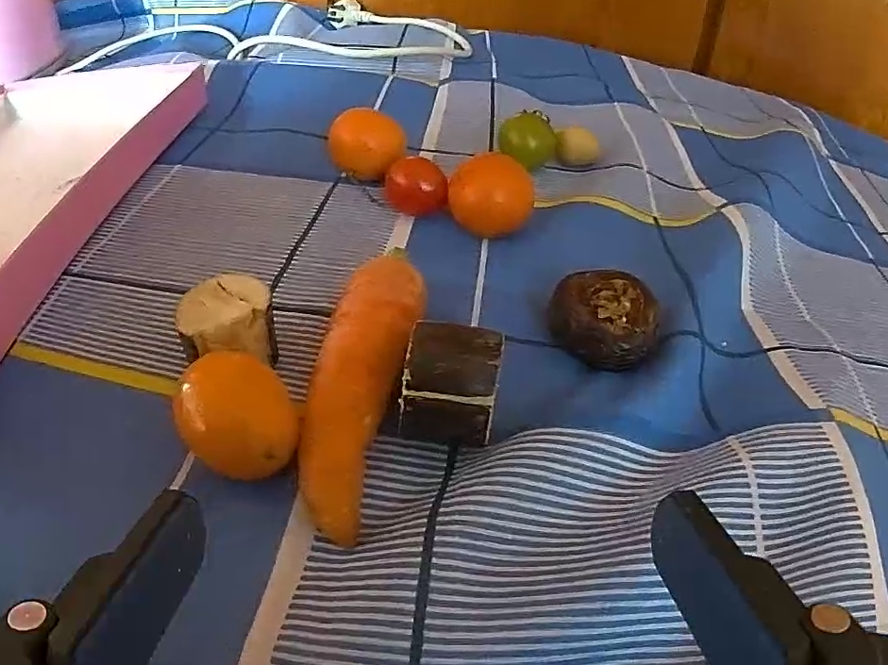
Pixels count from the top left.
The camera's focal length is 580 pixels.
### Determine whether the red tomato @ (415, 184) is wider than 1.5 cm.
Yes.

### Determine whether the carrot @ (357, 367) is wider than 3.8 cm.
No.

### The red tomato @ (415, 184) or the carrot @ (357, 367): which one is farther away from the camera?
red tomato

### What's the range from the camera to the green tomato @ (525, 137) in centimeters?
30.8

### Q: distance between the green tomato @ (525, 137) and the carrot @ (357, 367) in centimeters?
19.7

